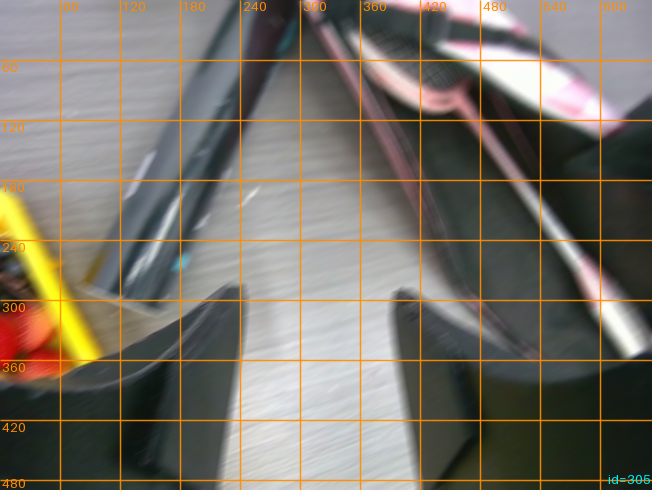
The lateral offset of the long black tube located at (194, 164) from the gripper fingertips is 0.104 metres to the left.
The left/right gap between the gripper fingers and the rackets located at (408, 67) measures 0.073 metres to the right.
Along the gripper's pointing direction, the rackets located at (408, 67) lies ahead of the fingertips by 0.245 metres.
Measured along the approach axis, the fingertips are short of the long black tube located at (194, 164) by 0.180 metres.
